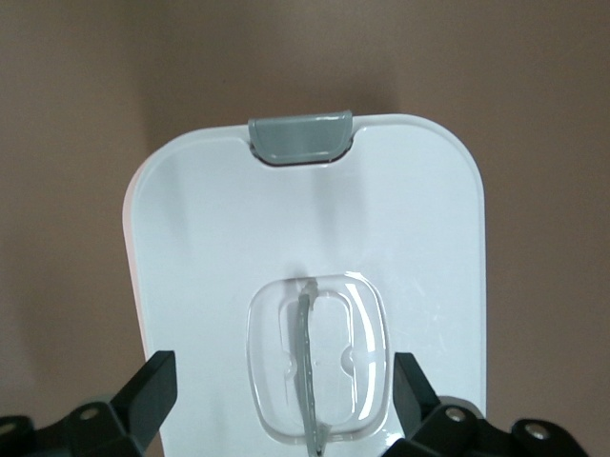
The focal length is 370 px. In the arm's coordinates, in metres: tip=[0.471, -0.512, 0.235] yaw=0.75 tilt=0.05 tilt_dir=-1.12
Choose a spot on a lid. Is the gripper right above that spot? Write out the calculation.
Lid: at (284, 278)
Spot straight below the gripper: (295, 305)
Offset right in the image ≈ -0.006 m
Offset up in the image ≈ 0.020 m
Image right, in the arm's axes = (cos(yaw), sin(yaw)) = (cos(0.75), sin(0.75)) = (0.732, 0.682)
Image up, in the arm's axes = (-sin(yaw), cos(yaw)) = (-0.682, 0.732)
Move = offset right · image right + offset up · image up = -0.006 · (0.732, 0.682) + 0.020 · (-0.682, 0.732) = (-0.018, 0.011) m
New position = tip + move = (0.471, -0.512) + (-0.018, 0.011) = (0.453, -0.501) m
Length of the move = √((-0.018)² + 0.011²) = 0.021 m
Lined up (within 0.02 m)? 0.021 ≥ 0.02, so no
